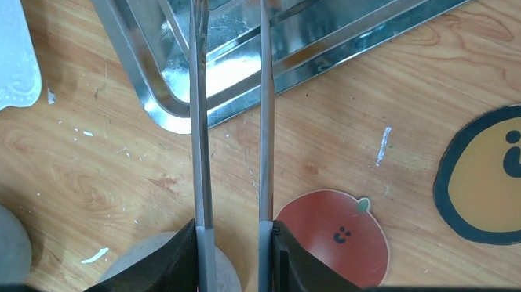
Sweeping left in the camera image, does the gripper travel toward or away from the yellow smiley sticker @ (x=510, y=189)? Away from.
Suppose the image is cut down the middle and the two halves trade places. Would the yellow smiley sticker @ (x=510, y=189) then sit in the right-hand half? No.
